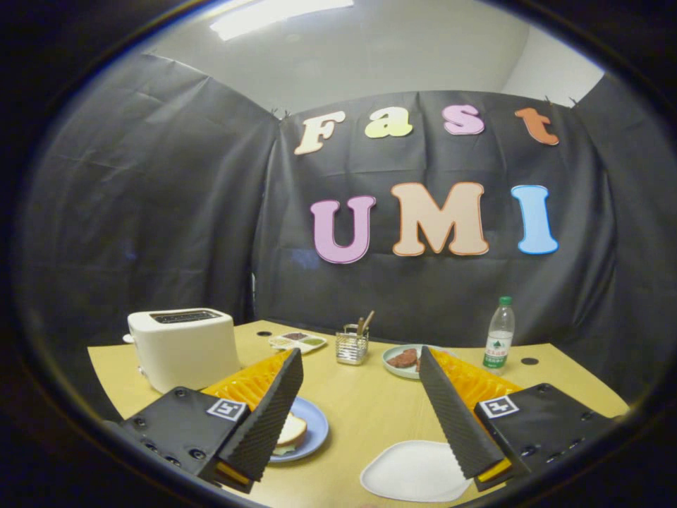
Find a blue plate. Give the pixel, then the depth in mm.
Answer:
(316, 431), 253 mm

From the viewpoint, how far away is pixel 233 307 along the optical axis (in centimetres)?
100.5

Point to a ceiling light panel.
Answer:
(276, 16)

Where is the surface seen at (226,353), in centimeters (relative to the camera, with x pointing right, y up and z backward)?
(-25.0, -23.8, -41.1)

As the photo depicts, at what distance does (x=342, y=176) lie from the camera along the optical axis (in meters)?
1.018

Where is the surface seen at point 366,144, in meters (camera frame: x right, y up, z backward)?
(0.115, 0.598, -0.977)

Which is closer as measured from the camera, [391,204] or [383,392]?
[383,392]

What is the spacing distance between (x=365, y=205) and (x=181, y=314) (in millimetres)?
813

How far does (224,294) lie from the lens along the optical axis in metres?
0.970

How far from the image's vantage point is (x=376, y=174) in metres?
0.945

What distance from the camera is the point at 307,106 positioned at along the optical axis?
3.869ft

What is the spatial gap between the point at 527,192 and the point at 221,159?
52.88 inches

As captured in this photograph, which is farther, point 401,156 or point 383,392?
point 401,156

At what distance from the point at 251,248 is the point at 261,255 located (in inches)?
2.82

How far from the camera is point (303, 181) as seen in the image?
1117mm

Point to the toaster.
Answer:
(183, 348)

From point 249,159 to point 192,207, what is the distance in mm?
440

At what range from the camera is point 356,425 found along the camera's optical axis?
0.287m

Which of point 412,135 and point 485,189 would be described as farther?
point 412,135

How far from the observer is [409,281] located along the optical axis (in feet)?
2.819
